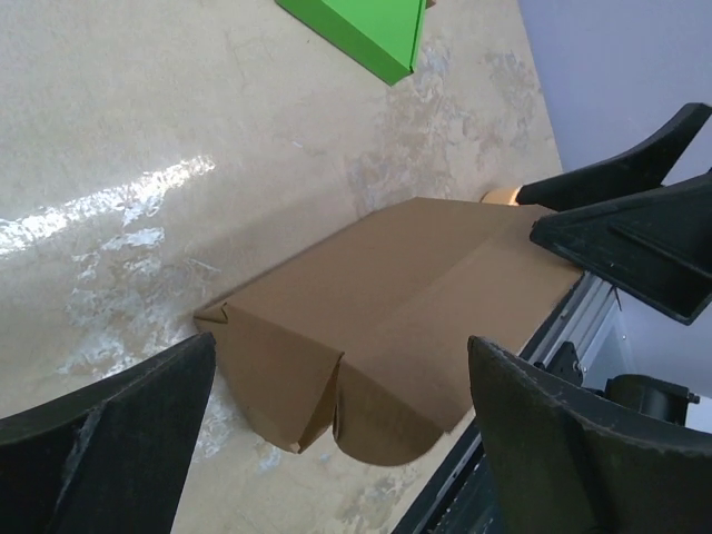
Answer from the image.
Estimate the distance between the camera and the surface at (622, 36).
0.539 metres
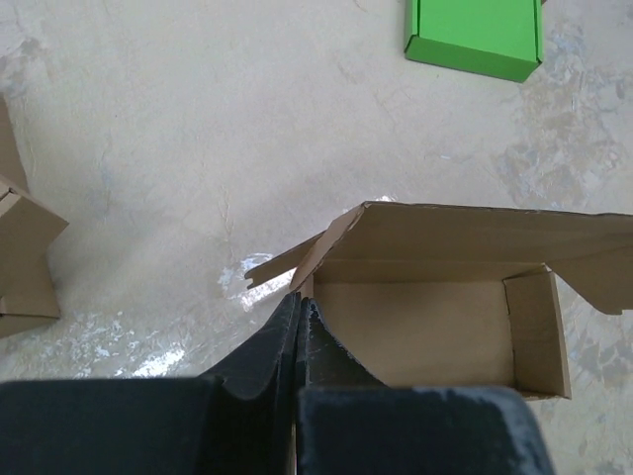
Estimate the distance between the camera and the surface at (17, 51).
0.307 metres
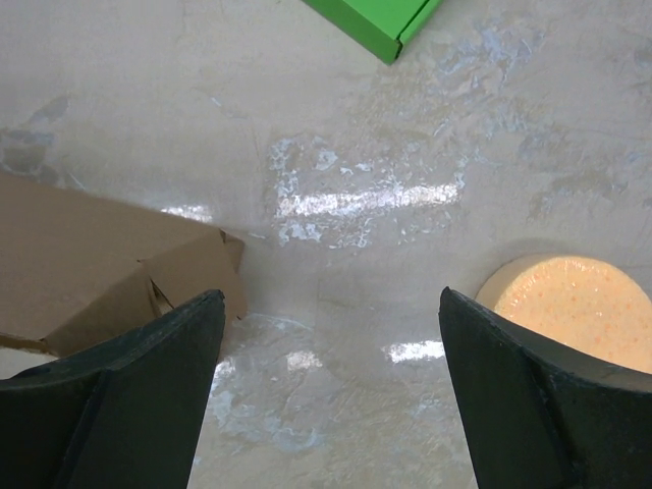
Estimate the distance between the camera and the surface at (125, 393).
0.079 metres
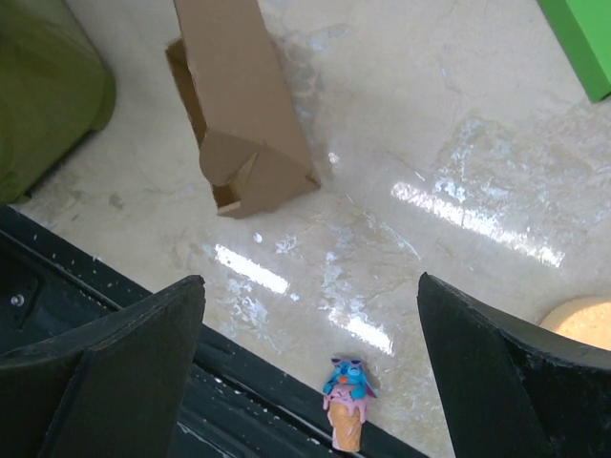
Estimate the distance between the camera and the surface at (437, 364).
0.123 metres
